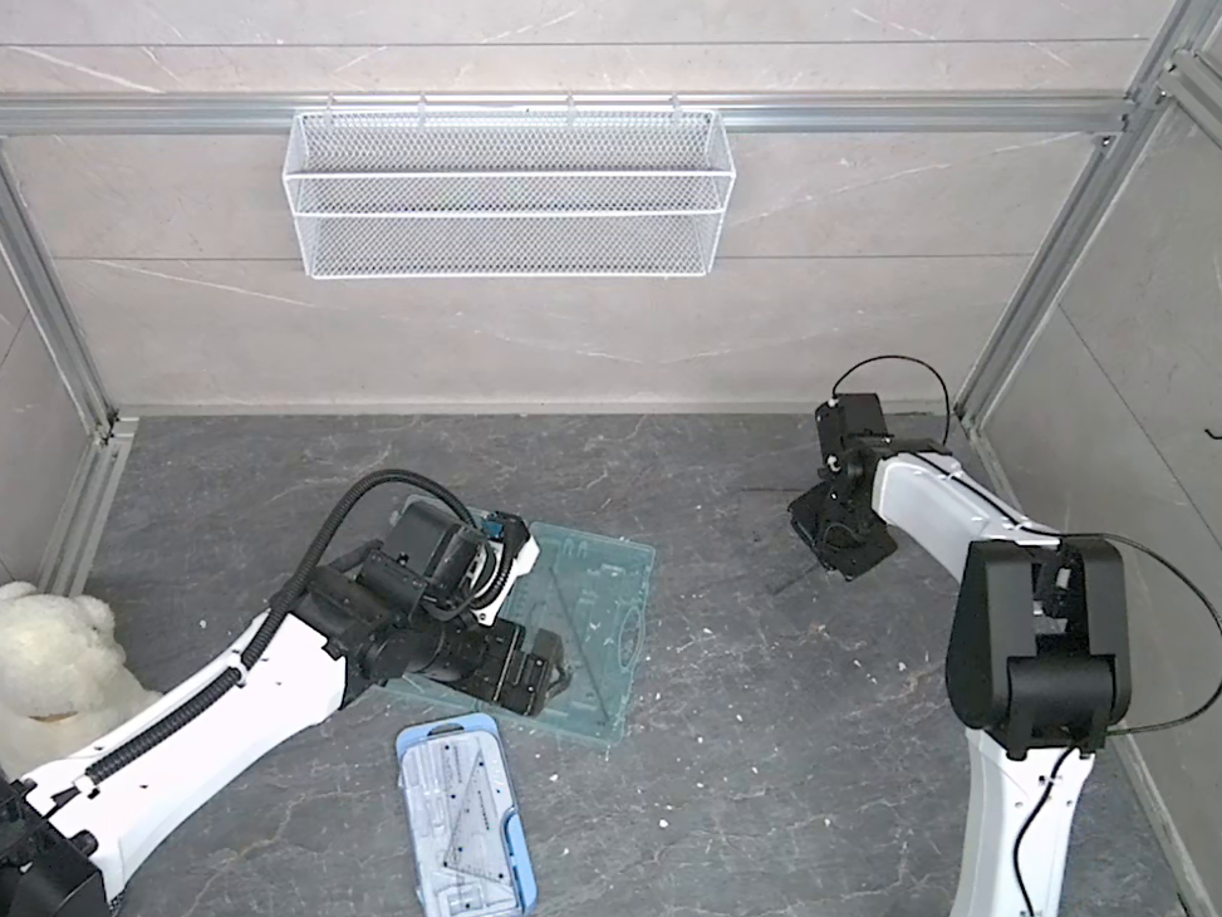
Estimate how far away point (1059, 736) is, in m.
0.609
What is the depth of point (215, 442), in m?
1.205
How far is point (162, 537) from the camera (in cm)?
111.2
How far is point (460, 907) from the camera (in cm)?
81.1
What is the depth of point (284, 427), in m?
1.220
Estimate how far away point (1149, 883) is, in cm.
84.9
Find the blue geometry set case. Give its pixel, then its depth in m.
(474, 856), 0.849 m
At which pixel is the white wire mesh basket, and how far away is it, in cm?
(616, 205), 90.0 cm
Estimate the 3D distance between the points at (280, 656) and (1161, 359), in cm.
93.8
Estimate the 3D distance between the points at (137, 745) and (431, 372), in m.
0.820
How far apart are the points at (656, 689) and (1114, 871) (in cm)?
44.9
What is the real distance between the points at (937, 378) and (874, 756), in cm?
38.6
